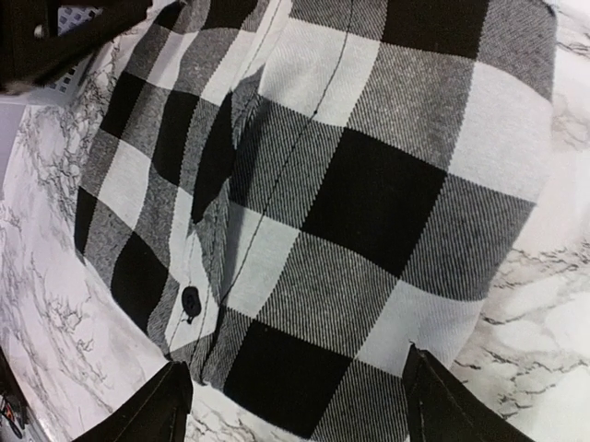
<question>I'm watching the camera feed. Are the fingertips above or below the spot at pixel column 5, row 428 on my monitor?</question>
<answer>above</answer>
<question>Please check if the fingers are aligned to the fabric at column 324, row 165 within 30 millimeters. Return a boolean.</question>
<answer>false</answer>
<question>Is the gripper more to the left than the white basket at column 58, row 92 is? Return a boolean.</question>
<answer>false</answer>
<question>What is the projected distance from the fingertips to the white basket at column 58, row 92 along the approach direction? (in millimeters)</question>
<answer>227 millimeters</answer>
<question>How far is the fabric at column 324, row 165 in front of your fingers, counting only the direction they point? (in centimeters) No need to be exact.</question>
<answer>5 centimeters</answer>
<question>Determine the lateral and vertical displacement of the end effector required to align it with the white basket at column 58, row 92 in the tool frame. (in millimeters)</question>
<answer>left 240 millimeters; up 95 millimeters</answer>
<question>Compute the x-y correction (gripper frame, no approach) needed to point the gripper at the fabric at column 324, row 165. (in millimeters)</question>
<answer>right 13 millimeters; up 54 millimeters</answer>
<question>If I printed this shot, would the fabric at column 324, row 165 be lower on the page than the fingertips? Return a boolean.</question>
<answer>false</answer>
